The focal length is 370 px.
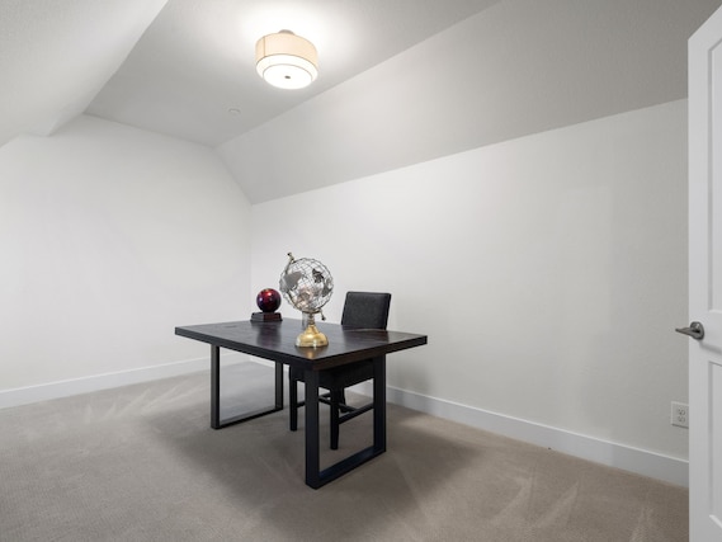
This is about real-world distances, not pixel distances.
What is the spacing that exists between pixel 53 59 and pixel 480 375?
9.51 feet

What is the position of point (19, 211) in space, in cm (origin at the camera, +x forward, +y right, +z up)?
(313, -284, 50)

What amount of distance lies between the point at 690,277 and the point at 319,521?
5.63 feet

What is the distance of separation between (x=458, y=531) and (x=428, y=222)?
6.72 ft

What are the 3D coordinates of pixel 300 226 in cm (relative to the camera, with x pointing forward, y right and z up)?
(409, -66, 49)

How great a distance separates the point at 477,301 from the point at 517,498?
1.26 metres

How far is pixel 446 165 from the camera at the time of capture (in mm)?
2859

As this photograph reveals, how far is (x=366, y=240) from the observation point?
3.44 meters

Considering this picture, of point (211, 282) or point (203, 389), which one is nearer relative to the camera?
point (203, 389)

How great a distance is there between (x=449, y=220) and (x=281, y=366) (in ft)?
5.61

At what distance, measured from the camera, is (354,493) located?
5.88 ft

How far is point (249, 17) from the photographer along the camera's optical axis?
2.05 m

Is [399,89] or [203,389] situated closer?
[399,89]

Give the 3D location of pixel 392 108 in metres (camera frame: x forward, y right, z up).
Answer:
(2.78, 0.24, 1.21)

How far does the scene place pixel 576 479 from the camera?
1.91 m

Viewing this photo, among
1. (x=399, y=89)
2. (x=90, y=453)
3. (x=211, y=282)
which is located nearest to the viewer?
(x=90, y=453)

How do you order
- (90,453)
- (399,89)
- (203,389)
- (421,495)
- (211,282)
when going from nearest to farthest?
(421,495) < (90,453) < (399,89) < (203,389) < (211,282)

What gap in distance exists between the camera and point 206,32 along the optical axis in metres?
2.20

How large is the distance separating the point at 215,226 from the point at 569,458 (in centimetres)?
402

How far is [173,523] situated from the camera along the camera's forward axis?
1.58 metres

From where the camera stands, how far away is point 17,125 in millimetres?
2290

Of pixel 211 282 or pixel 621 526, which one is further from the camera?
pixel 211 282

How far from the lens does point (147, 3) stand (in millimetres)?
1803
